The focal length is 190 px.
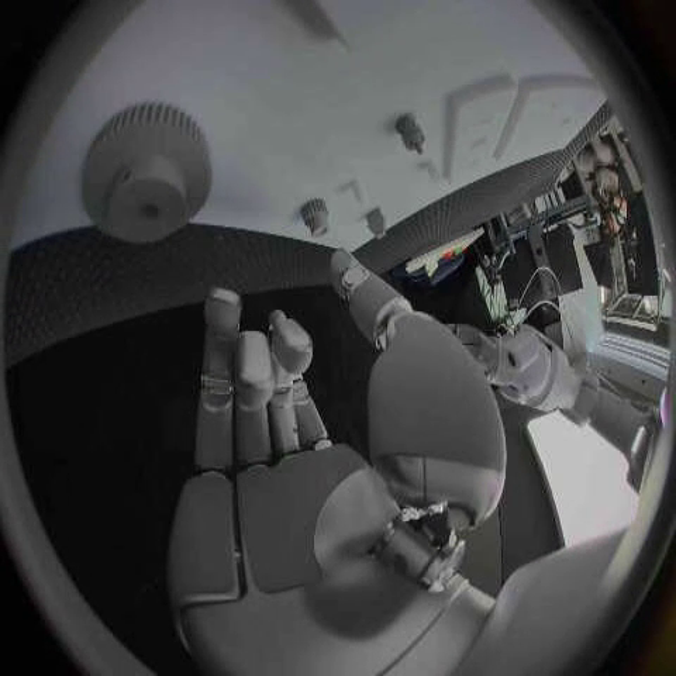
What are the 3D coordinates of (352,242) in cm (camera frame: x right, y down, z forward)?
(3.0, -11.0, 26.2)

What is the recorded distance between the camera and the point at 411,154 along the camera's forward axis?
115 millimetres

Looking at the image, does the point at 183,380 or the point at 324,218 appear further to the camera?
the point at 183,380

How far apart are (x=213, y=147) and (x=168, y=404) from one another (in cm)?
22.4

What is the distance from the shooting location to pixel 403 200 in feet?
0.62

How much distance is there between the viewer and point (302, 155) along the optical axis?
0.09 meters

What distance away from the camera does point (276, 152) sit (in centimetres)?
8.2

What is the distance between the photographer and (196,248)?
4.88 inches

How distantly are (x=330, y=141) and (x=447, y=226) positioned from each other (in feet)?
1.29

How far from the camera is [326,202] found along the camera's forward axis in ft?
0.47

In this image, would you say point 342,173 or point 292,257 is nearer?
point 342,173

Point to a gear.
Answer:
(147, 172)

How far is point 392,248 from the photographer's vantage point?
1.283ft

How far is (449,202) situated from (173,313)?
1.361 ft

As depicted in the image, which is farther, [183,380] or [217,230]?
[183,380]

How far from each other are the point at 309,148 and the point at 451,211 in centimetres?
32.0

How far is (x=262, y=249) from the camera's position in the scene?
181 mm

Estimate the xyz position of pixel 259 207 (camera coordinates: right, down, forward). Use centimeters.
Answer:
(-5.2, -7.4, 11.8)
